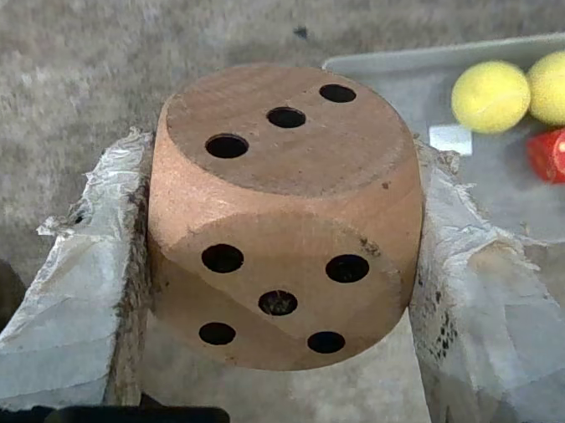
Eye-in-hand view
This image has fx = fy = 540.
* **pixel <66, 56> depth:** 52.9 cm.
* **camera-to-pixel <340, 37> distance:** 53.4 cm.
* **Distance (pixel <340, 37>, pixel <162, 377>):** 40.5 cm.
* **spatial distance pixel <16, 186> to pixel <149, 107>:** 16.7 cm.
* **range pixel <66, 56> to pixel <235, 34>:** 17.6 cm.
